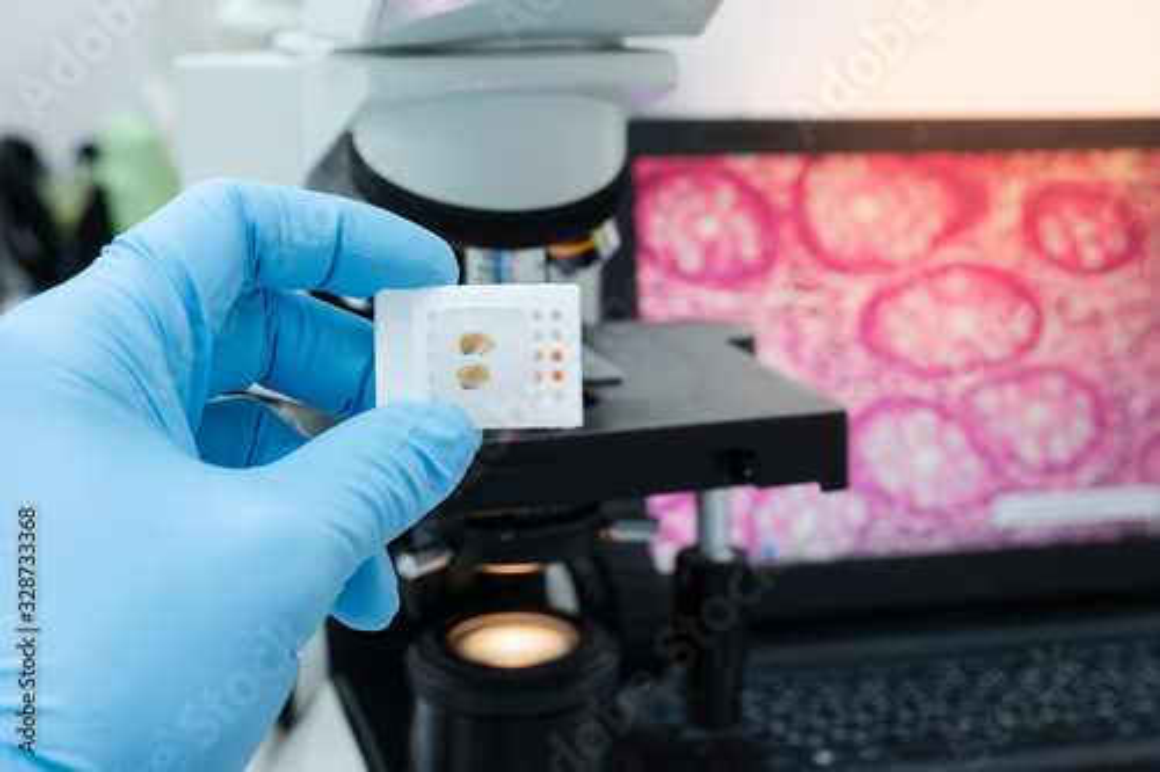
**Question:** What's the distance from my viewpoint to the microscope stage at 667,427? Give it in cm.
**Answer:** approximately 50.6cm

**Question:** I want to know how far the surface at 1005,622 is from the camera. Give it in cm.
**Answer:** approximately 73.2cm

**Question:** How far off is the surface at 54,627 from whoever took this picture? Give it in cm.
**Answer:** approximately 39.5cm

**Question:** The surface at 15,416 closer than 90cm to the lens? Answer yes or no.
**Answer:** yes

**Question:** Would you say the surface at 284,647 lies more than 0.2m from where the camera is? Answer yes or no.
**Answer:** yes

